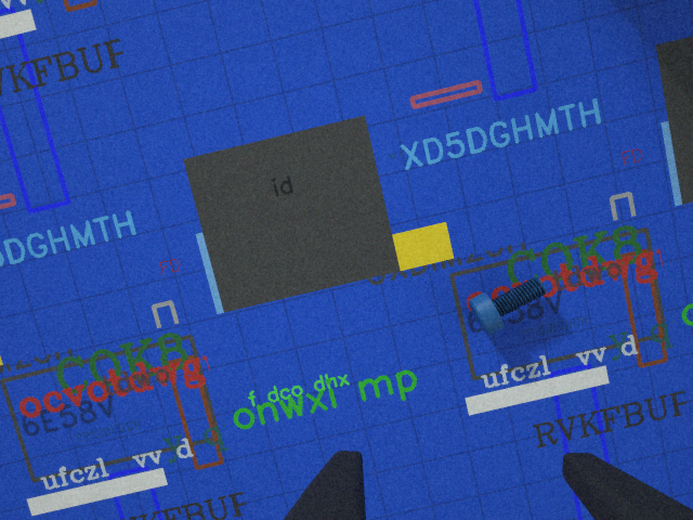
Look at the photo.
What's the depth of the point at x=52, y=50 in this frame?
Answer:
The camera is 20.8 cm from the point at x=52, y=50.
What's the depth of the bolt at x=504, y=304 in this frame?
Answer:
The camera is 20.9 cm from the bolt at x=504, y=304.
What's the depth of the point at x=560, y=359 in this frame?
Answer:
The camera is 22.2 cm from the point at x=560, y=359.
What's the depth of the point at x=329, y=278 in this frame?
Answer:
The camera is 21.8 cm from the point at x=329, y=278.
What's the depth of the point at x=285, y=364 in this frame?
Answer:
The camera is 22.2 cm from the point at x=285, y=364.
